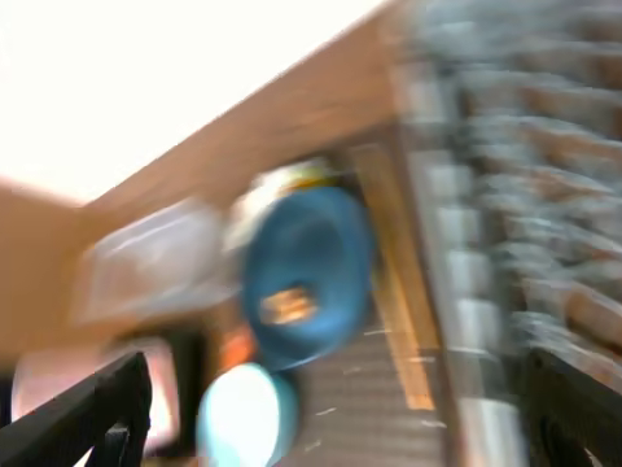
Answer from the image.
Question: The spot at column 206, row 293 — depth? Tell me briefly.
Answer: Looks like 58.6 centimeters.

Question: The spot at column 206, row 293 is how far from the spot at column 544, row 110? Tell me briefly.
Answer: Best guess: 45.8 centimeters.

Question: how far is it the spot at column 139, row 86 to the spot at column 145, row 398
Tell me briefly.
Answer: Looks like 73.1 centimeters.

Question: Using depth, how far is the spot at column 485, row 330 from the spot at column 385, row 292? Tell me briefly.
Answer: 14.1 centimeters

